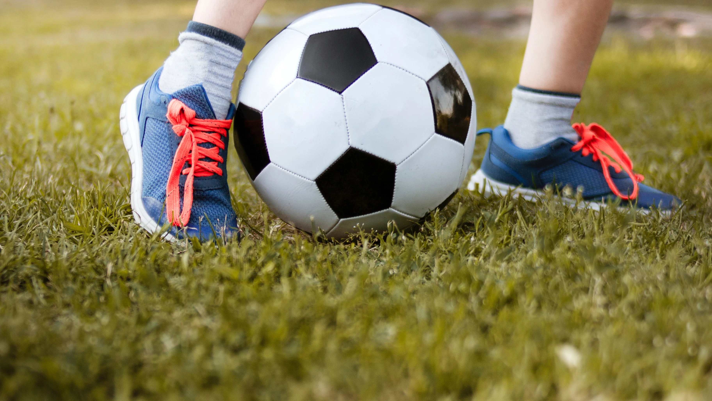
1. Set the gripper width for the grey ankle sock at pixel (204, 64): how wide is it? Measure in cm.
The grey ankle sock at pixel (204, 64) measures 6.5 centimeters across.
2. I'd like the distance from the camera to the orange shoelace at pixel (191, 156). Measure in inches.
The estimated depth of the orange shoelace at pixel (191, 156) from the camera is 23.6 inches.
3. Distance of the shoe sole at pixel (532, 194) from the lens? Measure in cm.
From the lens, the shoe sole at pixel (532, 194) is about 70.6 centimeters away.
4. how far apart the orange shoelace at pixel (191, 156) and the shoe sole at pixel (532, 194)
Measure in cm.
Measured point to point, the orange shoelace at pixel (191, 156) and the shoe sole at pixel (532, 194) are 33.0 centimeters apart.
